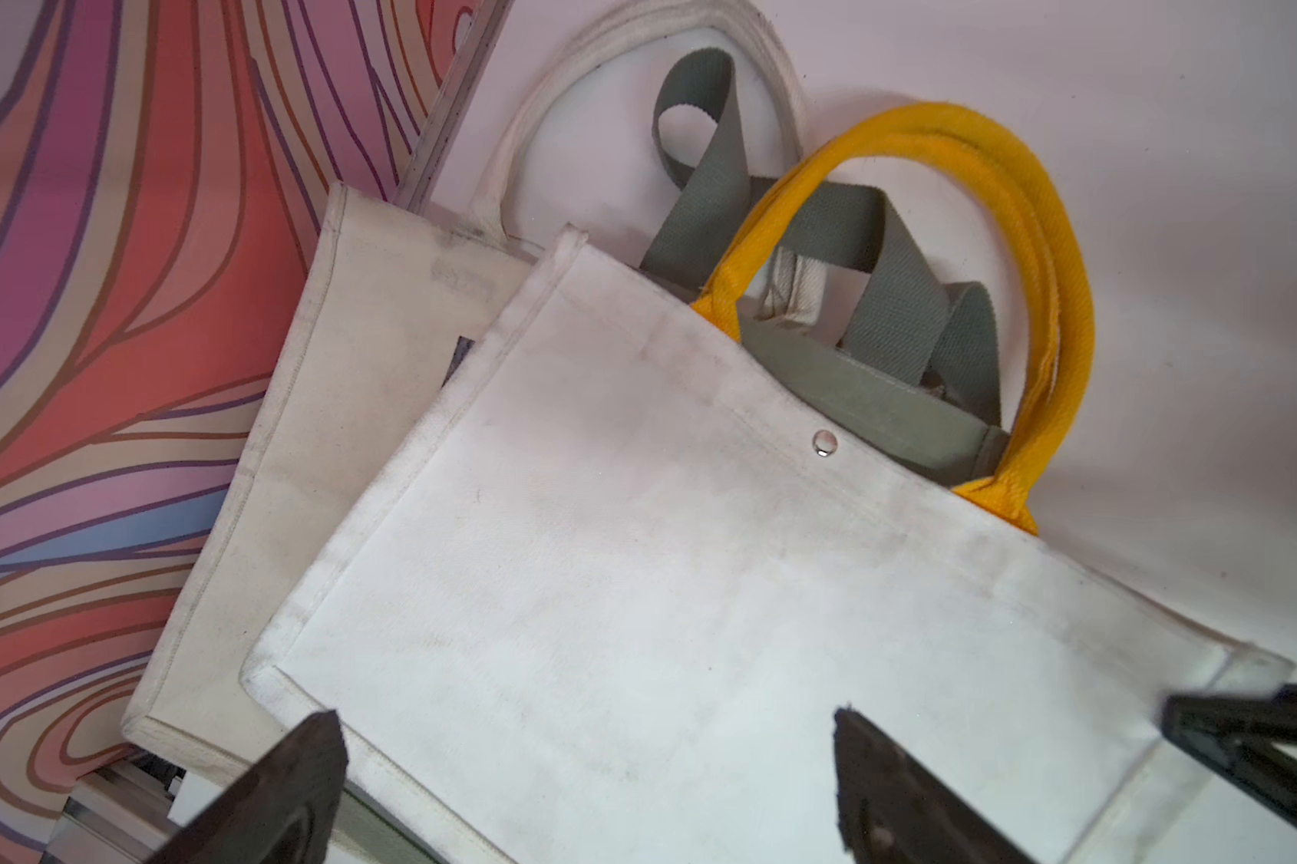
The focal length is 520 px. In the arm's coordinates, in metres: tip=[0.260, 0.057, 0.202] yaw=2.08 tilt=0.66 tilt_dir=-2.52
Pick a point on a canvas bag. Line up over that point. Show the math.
Canvas bag: at (637, 637)
Where the gripper would land: (606, 639)
Error right in the picture ≈ 0.014 m
Error up in the picture ≈ 0.002 m
Picture right, in the arm's axes = (cos(yaw), sin(yaw)) = (cos(2.08), sin(2.08)) = (-0.487, 0.873)
Picture up, in the arm's axes = (-sin(yaw), cos(yaw)) = (-0.873, -0.487)
Move = error right × picture right + error up × picture up = 0.014 × (-0.487, 0.873) + 0.002 × (-0.873, -0.487) = (-0.009, 0.011) m
New position = tip + move = (0.260, 0.057) + (-0.009, 0.011) = (0.251, 0.068) m
Distance to move = √((-0.009)² + 0.011²) = 0.014 m
Already lined up (within 0.02 m)? 0.014 < 0.02, so yes
